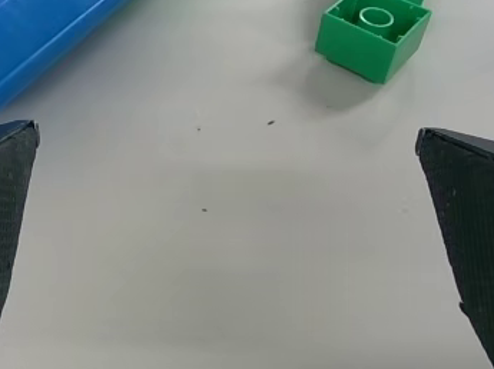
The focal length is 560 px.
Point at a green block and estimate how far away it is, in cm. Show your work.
Pixel: (371, 30)
Endpoints: (329, 10), (413, 52)
Apparent size = sqrt((413 - 329)^2 + (52 - 10)^2) = 94 px
True size: about 3.6 cm
Depth = focal length * true size / apparent size = 560 * 3.6 / 94 = 21.4 cm
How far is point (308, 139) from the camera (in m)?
0.199
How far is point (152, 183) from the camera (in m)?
0.185
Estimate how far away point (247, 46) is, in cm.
23.8
